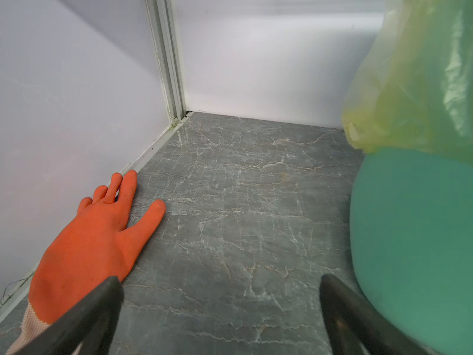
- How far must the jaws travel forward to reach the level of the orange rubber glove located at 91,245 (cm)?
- 9.5 cm.
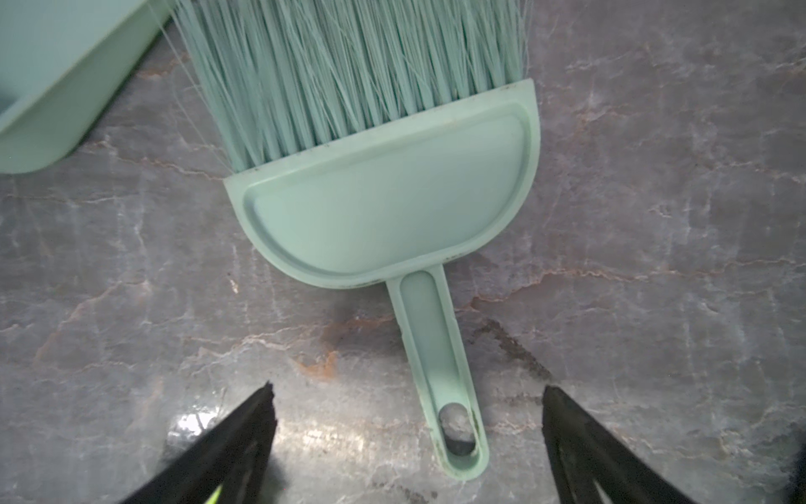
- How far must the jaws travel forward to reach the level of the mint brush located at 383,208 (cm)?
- 4.8 cm.
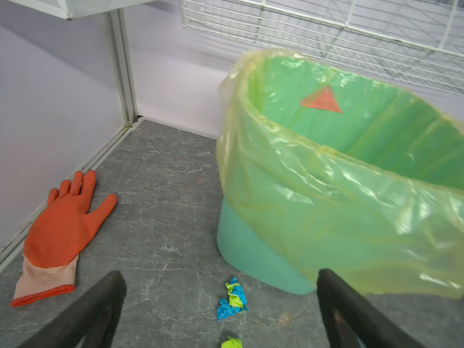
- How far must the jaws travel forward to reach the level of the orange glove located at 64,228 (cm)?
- 18.6 cm.
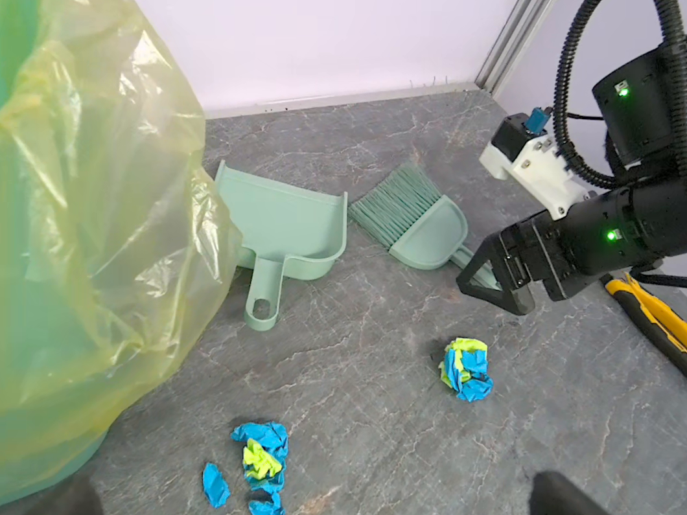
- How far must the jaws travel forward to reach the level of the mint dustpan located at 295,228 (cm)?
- 36.4 cm.
